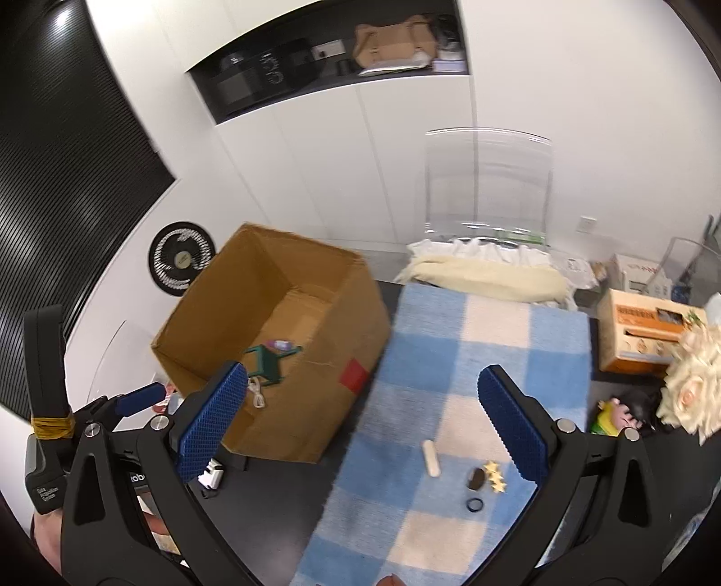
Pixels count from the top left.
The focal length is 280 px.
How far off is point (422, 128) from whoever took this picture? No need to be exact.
Looks like 36 in.
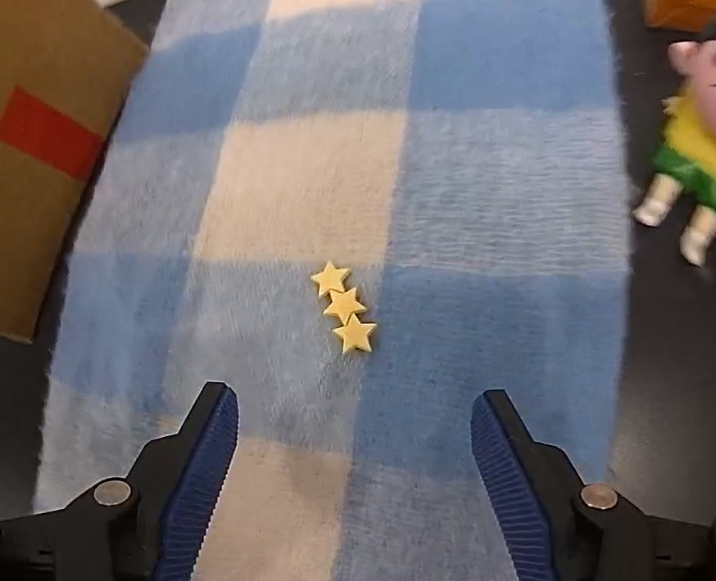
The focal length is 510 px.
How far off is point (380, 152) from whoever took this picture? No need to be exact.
Looks like 12 in.
